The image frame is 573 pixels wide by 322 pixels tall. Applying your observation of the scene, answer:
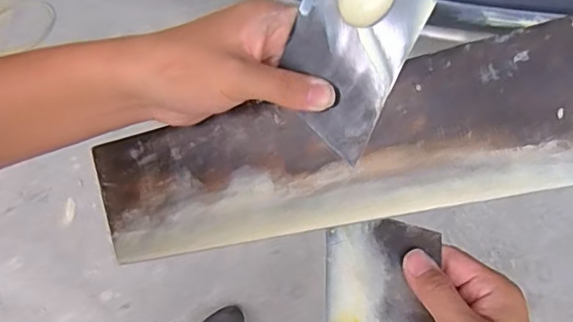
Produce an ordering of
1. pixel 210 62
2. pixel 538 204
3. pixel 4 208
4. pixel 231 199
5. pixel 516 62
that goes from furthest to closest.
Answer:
pixel 4 208 > pixel 538 204 > pixel 231 199 > pixel 210 62 > pixel 516 62

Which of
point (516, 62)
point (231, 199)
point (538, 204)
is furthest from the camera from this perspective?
point (538, 204)

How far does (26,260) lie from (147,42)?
1.345 meters

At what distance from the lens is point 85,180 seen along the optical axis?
61.61 inches

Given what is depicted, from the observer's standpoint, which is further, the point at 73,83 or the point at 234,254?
the point at 234,254

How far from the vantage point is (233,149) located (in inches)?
14.80

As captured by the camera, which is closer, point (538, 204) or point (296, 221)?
point (296, 221)

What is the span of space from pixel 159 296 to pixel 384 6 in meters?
1.260

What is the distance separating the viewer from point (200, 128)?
38.7 cm

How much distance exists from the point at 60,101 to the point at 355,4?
0.616 feet

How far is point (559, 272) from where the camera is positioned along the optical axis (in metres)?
1.319

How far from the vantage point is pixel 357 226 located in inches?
13.63

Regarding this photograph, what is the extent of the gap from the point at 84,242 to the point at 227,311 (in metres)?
0.434

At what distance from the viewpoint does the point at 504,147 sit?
0.984 ft

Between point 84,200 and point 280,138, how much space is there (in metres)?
1.309

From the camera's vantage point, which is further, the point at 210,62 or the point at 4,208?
the point at 4,208

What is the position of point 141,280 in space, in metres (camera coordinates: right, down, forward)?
(-0.365, 0.306, 1.452)

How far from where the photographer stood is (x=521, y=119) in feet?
0.970

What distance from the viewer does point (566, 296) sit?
4.221 feet

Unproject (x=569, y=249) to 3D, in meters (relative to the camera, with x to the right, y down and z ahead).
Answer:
(0.721, 0.224, 1.338)

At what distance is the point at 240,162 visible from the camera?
37.3 centimetres

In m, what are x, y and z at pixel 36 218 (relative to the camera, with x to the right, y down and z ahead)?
(-0.652, 0.154, 1.552)

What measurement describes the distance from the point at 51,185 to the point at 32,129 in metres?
1.294
